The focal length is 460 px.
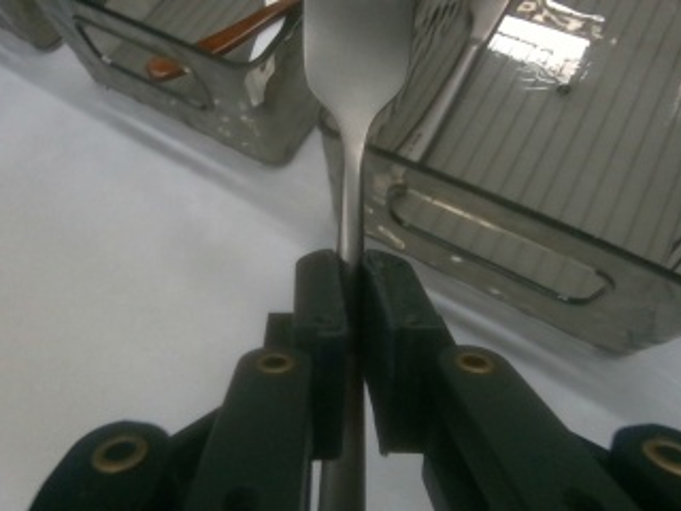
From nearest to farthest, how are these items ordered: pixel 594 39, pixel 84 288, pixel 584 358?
pixel 584 358, pixel 84 288, pixel 594 39

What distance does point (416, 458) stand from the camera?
0.20 m

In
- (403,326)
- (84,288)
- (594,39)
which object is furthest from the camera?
(594,39)

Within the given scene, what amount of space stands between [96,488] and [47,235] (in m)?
0.24

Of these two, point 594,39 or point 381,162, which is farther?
point 594,39

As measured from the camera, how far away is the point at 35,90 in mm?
284

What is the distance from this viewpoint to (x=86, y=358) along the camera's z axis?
21.7 cm

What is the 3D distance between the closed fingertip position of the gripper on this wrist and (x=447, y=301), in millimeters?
120

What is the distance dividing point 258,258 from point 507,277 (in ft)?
0.39

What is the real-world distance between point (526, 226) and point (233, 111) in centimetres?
14.0

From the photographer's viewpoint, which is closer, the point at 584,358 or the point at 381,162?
the point at 381,162

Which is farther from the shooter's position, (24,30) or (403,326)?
(24,30)

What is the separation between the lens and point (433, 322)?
7.7 centimetres

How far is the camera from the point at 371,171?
179 mm

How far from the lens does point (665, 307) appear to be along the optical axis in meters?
0.16

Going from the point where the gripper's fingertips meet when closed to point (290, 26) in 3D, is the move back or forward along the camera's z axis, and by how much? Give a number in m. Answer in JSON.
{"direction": "forward", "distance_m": 0.077}

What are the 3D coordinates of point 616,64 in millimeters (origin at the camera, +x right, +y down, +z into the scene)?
(154, -107, 270)

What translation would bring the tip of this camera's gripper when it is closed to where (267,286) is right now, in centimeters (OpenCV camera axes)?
(-3.7, 0.9, 11.6)

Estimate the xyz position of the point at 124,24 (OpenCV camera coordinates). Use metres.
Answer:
(-0.095, -0.102, 0.196)

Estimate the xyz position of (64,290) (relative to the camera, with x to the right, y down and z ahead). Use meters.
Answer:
(-0.144, 0.018, 0.231)

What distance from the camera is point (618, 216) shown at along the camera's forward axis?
0.23 metres

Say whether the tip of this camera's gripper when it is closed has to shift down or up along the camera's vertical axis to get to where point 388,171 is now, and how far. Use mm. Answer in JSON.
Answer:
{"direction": "up", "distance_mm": 38}

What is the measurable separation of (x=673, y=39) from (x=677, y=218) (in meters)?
0.12

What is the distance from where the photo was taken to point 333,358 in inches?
2.90

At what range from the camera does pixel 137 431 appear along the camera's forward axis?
57 mm

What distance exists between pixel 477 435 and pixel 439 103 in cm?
23.3

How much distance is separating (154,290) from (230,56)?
149 millimetres
